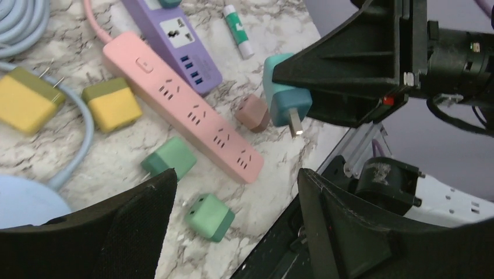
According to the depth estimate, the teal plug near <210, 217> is 28.6 cm from the camera.
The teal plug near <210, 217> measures 5.0 cm across.
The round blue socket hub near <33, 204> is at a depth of 19.4 cm.
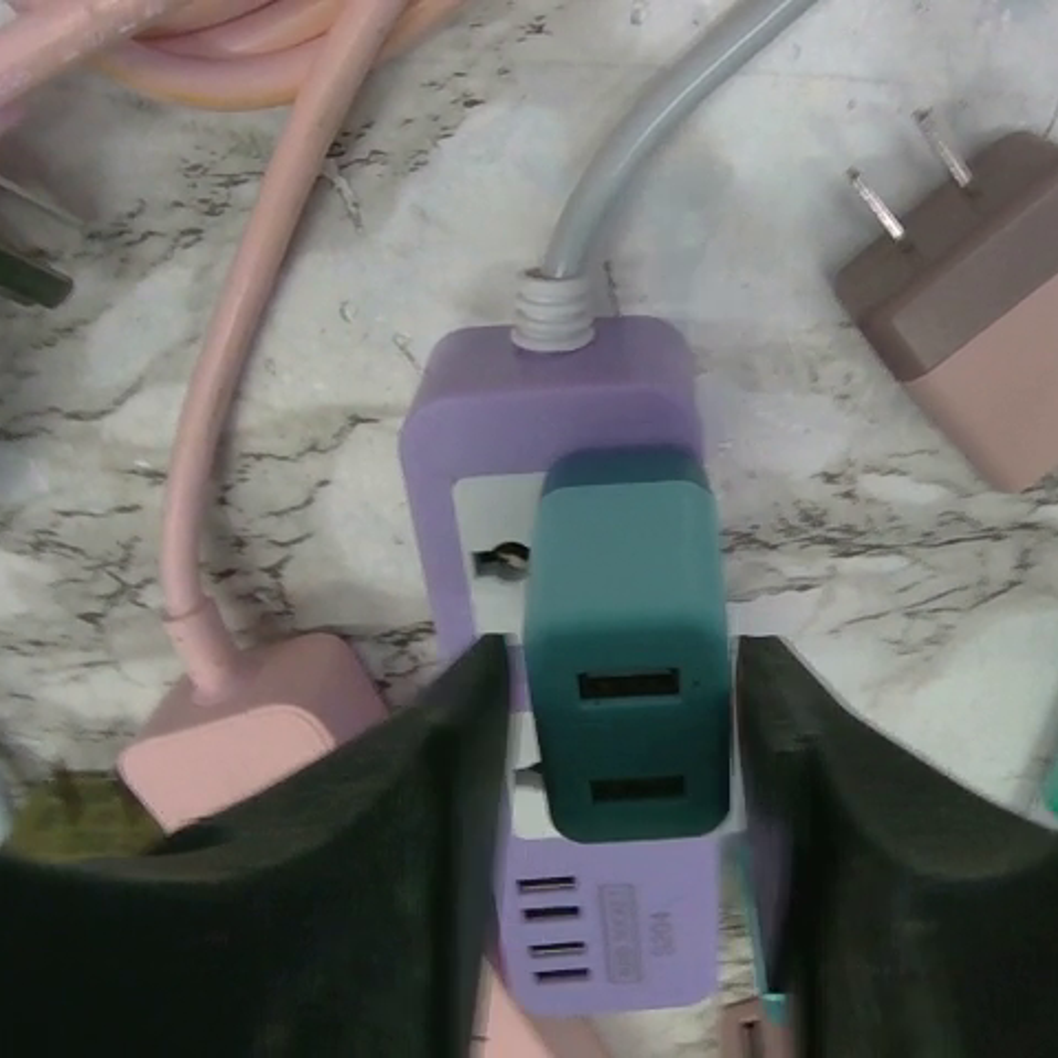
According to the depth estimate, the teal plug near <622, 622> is 11.9 cm from the camera.
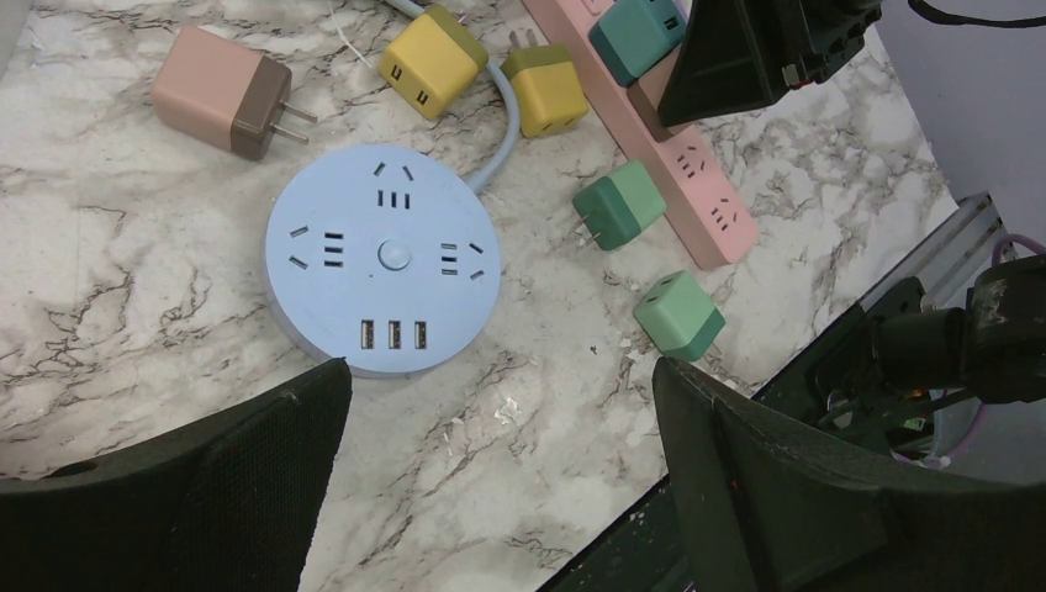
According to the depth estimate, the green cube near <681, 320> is 32.3 cm from the camera.
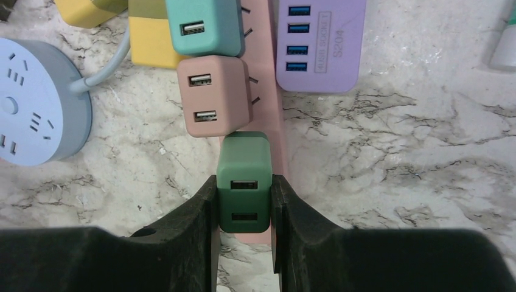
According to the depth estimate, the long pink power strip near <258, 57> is 16.5 cm from the camera.
